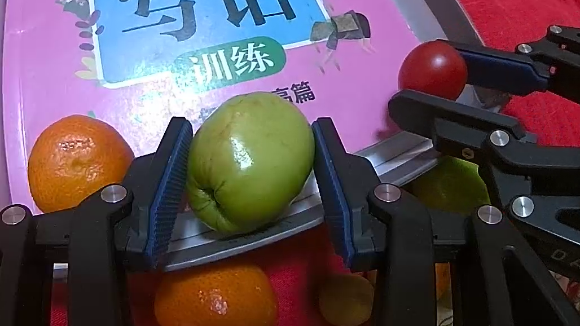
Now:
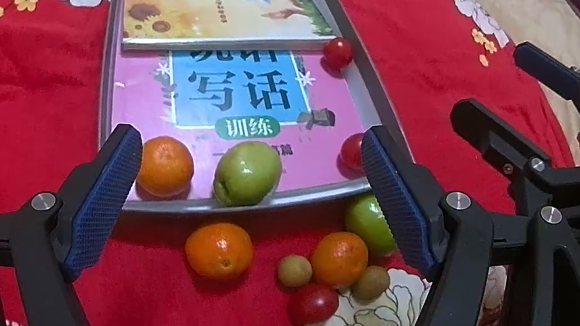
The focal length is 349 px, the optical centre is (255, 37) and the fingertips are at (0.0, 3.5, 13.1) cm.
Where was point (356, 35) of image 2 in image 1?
out of view
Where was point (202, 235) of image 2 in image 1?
[183, 299]
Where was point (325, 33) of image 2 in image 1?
out of view
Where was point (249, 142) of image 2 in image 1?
[244, 98]
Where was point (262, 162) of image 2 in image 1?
[281, 138]
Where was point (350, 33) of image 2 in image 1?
out of view
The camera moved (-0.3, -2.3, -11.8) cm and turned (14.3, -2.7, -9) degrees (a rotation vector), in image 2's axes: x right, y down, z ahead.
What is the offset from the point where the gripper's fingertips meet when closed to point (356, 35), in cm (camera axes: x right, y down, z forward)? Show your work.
Match in image 1: out of view, so can't triangulate
Depth by eye ≈ 33.1 cm
Right of the camera ≈ 9.9 cm
Down from the camera ≈ -0.2 cm
From the fingertips = (right, down, depth) - fingertips = (9.9, -0.2, 33.1) - (0.0, 3.5, 13.1) = (9.9, -3.7, 20.0) cm
Would closing now pinch that exact spot? no
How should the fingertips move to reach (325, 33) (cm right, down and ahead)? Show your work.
Match in image 1: out of view, so can't triangulate
Depth by eye ≈ 34.4 cm
Right of the camera ≈ 7.1 cm
Down from the camera ≈ -0.4 cm
From the fingertips = (right, down, depth) - fingertips = (7.1, -0.4, 34.4) - (0.0, 3.5, 13.1) = (7.1, -3.9, 21.3) cm
Would closing now pinch that exact spot? no
